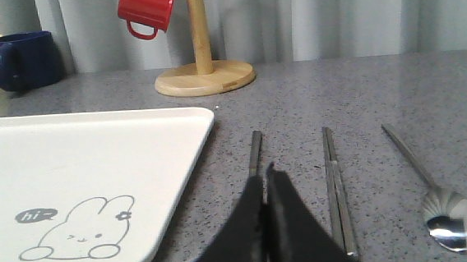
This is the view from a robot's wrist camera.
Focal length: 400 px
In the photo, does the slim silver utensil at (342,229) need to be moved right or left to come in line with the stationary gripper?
left
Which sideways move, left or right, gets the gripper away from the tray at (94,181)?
right
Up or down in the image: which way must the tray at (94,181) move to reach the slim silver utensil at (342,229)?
down
